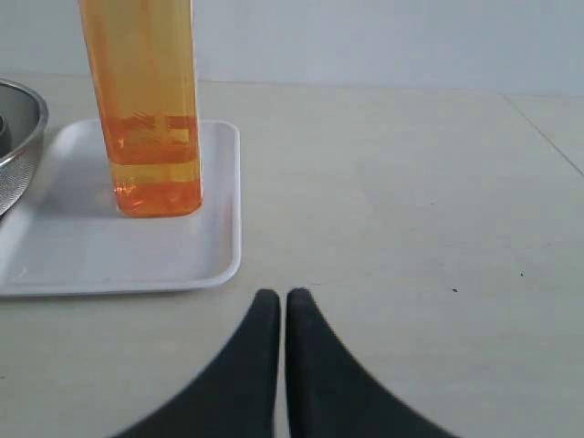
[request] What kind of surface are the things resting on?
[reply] A pale, smooth tabletop
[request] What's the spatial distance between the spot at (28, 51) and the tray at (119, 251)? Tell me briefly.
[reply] Around 41.8 cm.
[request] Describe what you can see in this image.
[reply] A pale tabletop fills most of the view, with a white rectangular tray on the left holding a tall, translucent orange object. Part of a round, grey metallic item shows at the left edge. Two dark gripper fingers reach in from the bottom, and the right side of the table is empty.
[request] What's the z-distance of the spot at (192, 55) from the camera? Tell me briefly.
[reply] 32.2 cm, roughly.
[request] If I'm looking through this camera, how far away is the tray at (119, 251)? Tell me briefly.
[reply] Around 36.8 cm.
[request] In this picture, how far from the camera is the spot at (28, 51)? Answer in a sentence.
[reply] It's 62.4 cm away.
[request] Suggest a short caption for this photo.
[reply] Gripper facing an orange container on a white tray
